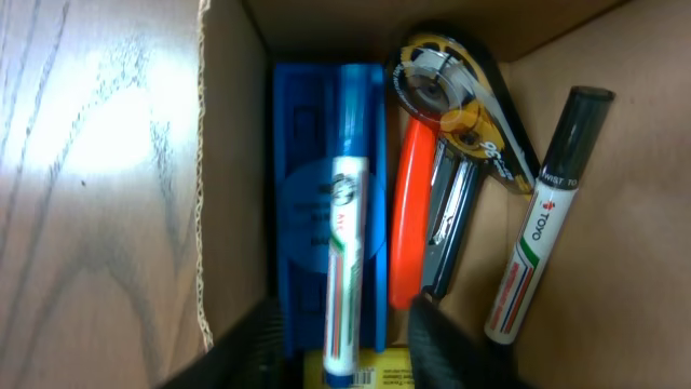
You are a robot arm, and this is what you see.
### For alignment with the blue case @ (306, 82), would you move the gripper left or right?
a. left b. right
a

### Which horizontal and vertical shift centers the end effector on the blue pen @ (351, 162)?
a. 0 centimeters to the right, then 2 centimeters down b. 0 centimeters to the right, then 2 centimeters up
b

### How far in front of the tool tip does the blue case sit along the tool axis, ignoring sideways offset?
a. 10 centimeters b. 4 centimeters
a

### fingertips—the blue cap @ (356, 74) distance?
a. 88 centimeters b. 10 centimeters c. 21 centimeters d. 42 centimeters
b

### How far in front of the end effector tip, along its axis, is the blue pen?
a. 11 centimeters b. 4 centimeters c. 7 centimeters
c

